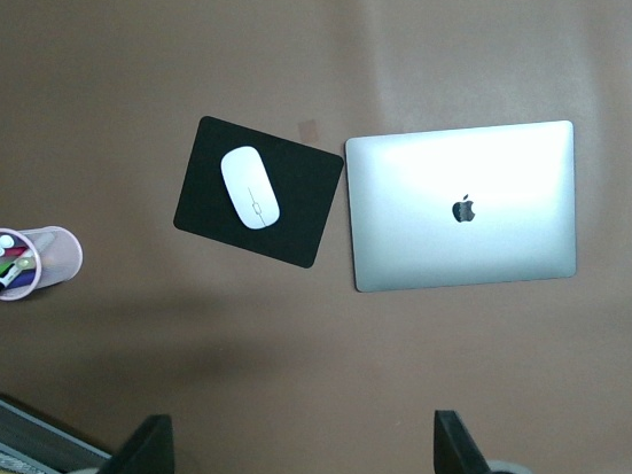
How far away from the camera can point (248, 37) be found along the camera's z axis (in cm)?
60.8

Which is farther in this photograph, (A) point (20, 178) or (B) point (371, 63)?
(A) point (20, 178)

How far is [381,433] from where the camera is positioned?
2.091 feet

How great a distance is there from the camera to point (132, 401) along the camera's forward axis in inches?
26.16

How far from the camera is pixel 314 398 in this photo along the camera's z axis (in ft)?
2.10

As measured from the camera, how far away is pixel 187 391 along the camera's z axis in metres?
0.66

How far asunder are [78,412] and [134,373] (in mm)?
111

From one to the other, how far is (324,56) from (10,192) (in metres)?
0.48

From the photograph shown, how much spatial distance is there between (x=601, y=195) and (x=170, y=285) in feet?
2.01

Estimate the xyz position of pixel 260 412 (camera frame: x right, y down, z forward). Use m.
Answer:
(-0.081, 0.260, 0.650)

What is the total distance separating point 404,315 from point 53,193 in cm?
52.9

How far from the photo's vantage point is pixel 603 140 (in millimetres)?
580

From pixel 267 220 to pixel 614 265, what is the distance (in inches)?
18.95

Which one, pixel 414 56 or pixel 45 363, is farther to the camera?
pixel 45 363

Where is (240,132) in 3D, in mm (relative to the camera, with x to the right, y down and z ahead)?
(-103, -142, 618)

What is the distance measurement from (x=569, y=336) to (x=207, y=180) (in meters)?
0.55

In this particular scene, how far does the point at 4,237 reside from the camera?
1.761 feet

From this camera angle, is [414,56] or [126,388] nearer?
[414,56]

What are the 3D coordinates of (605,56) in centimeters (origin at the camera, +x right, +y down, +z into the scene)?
(37.9, -23.6, 57.2)

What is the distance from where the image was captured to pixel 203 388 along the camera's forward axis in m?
0.65

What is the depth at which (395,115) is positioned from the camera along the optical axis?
0.60m
